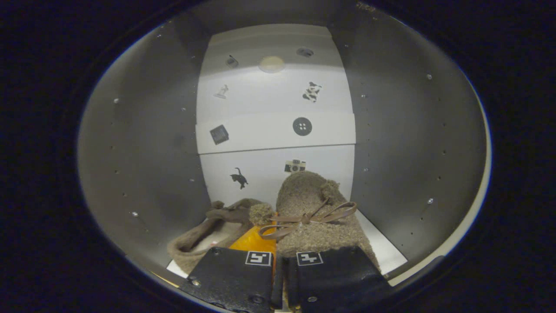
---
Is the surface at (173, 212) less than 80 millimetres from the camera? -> No
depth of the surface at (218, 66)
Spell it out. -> Two hundred forty-two millimetres
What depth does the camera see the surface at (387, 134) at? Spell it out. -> One hundred seventy millimetres
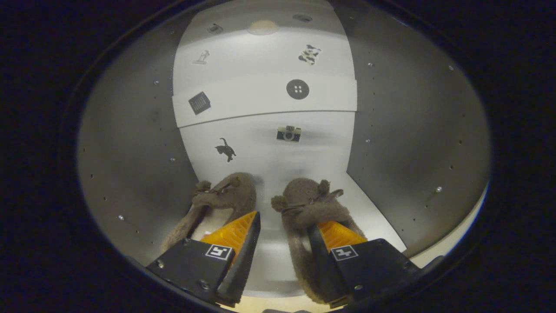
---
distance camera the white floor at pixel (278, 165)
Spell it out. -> Two hundred eighty millimetres
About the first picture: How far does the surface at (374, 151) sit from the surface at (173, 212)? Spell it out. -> Three hundred sixty-five millimetres
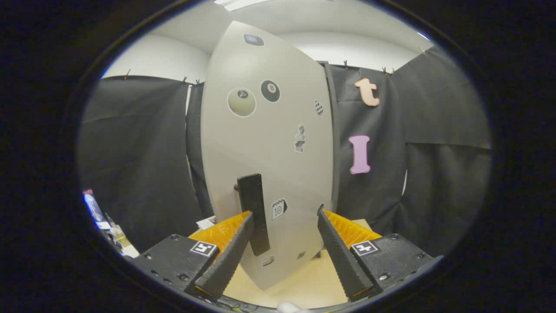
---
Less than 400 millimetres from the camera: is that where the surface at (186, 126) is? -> No
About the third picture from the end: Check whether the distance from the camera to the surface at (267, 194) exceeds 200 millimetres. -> Yes
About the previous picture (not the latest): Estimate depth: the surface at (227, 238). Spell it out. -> Eighty-nine millimetres
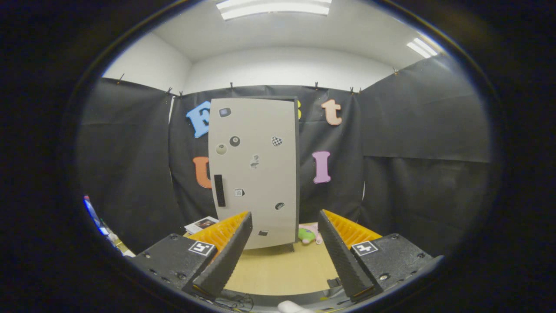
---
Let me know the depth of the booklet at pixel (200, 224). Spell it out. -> Seven hundred seventy-four millimetres
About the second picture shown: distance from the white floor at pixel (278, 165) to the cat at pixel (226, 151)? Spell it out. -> One hundred six millimetres
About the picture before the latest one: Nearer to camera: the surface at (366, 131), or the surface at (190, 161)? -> The surface at (366, 131)
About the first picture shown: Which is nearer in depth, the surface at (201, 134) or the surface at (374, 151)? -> The surface at (374, 151)
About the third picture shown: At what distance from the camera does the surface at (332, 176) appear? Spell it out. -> Four hundred thirty-one millimetres
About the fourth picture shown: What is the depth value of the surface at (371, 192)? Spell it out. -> One thousand one hundred two millimetres
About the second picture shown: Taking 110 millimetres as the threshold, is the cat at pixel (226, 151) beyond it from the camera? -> Yes
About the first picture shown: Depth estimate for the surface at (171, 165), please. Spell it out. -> One hundred eighty-eight millimetres
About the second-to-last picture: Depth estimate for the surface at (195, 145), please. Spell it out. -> One thousand thirty-two millimetres
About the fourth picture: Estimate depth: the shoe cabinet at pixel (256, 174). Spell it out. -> Five hundred sixty-three millimetres
